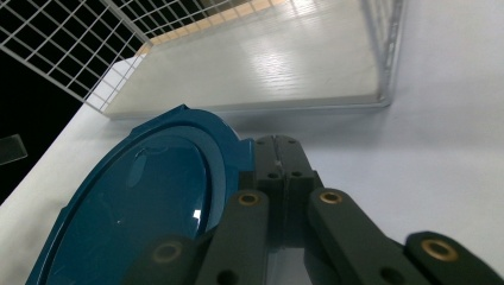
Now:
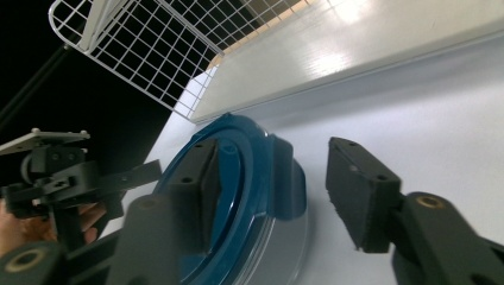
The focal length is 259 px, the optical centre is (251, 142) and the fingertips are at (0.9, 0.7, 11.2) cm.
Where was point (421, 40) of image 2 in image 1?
[316, 93]
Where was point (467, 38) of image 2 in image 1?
[349, 102]
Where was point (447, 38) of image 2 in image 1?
[334, 98]
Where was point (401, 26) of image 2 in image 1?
[306, 72]
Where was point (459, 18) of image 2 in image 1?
[346, 82]
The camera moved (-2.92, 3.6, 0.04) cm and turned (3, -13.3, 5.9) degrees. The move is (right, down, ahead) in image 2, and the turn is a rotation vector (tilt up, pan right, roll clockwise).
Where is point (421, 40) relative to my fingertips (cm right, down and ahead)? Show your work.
In image 1: (316, 93)
Lens distortion: small
With the camera's turn undone = (316, 93) rotated by (-3, 13.3, -5.9) degrees = (379, 93)
Disparity in y = 93 - 40 = 53 px
Pixels from centre = 93 - 142 = -49 px
Depth = (focal length * move down - pixels from centre * move ahead) / disparity = (259 * 3.6 - (-49) * 0.04) / 53 = (932.4 - (-1.96)) / 53 = 934.36 / 53 = 17.6 cm
Right of the camera: about 11.7 cm
Down from the camera: about -7.0 cm
Offset = (right, down, depth) - fingertips = (11.7, -7.0, 17.6) - (0.9, 0.7, 11.2) = (10.8, -7.7, 6.4) cm
If I closed now, would that point be between the fingertips? no
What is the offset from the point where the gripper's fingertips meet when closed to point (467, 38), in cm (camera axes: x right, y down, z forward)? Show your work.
In image 1: (349, 102)
Lens distortion: small
With the camera's turn undone = (349, 102) rotated by (-3, 13.3, -5.9) degrees = (420, 97)
Disparity in y = 97 - 38 = 59 px
Pixels from centre = 97 - 142 = -45 px
Depth = (focal length * move down - pixels from centre * move ahead) / disparity = (259 * 3.6 - (-45) * 0.04) / 59 = (932.4 - (-1.8)) / 59 = 934.2 / 59 = 15.8 cm
Right of the camera = (x - centre x) * depth / focal length = (467 - 251) * 15.8 / 259 = 13.2 cm
Down from the camera = (y - centre y) * depth / focal length = (38 - 142) * 15.8 / 259 = -6.3 cm
Offset = (right, down, depth) - fingertips = (13.2, -6.3, 15.8) - (0.9, 0.7, 11.2) = (12.3, -7.0, 4.6) cm
If I closed now, would that point be between the fingertips? no
